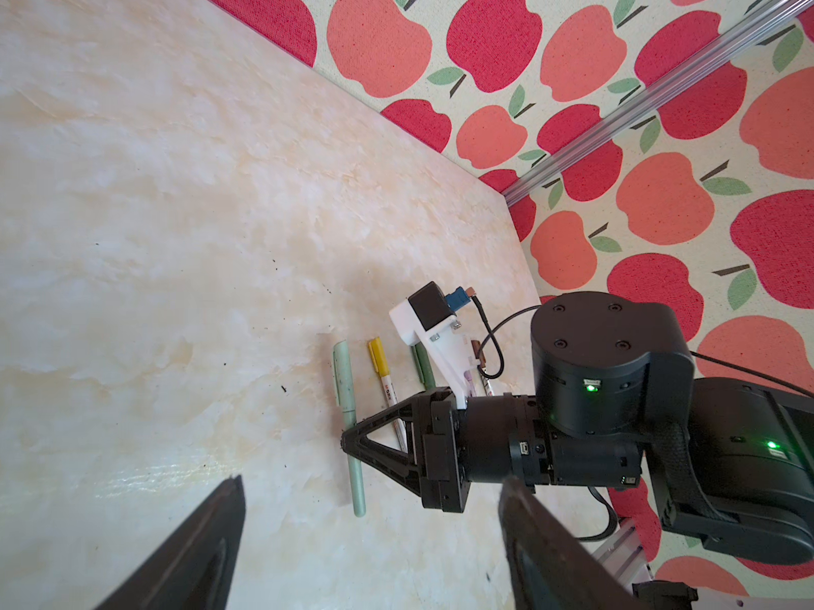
Along where the gripper points, the separation between its tips and the pale green pen at (x=356, y=486) is 14.1 cm.
Aligning the TCP with the pale green pen at (x=356, y=486) requires a shift to the left.
